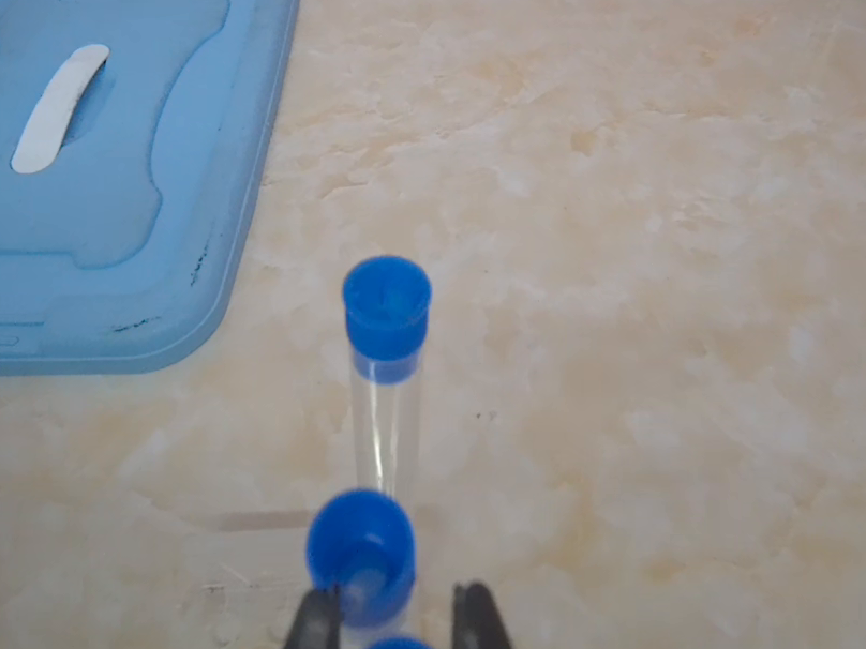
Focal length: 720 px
Planning a pinch grasp: is the blue lid @ [363, 545] narrower than the 4 cm finger gap? Answer yes or no.
Answer: yes
